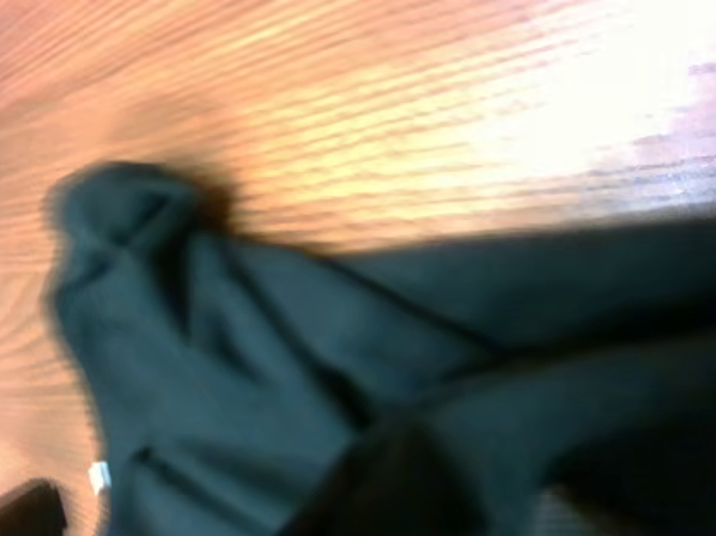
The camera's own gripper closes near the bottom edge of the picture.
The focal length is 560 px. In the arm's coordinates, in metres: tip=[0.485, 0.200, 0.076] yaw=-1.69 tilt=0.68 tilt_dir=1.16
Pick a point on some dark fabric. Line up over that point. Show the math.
Dark fabric: pixel (351, 401)
Spot straight below the gripper: (453, 394)
Error right in the image ≈ -0.032 m
Error up in the image ≈ -0.011 m
Image right, in the arm's axes = (cos(yaw), sin(yaw)) = (cos(-1.69), sin(-1.69)) = (-0.119, -0.993)
Image up, in the arm's axes = (-sin(yaw), cos(yaw)) = (0.993, -0.119)
Move = error right × image right + error up × image up = -0.032 × (-0.119, -0.993) + (-0.011) × (0.993, -0.119) = (-0.007, 0.033) m
Target = tip + move = (0.485, 0.200) + (-0.007, 0.033) = (0.478, 0.233) m
Distance to move = √((-0.007)² + 0.033²) = 0.034 m
Lined up already (within 0.02 m)? 0.034 ≥ 0.02, so no
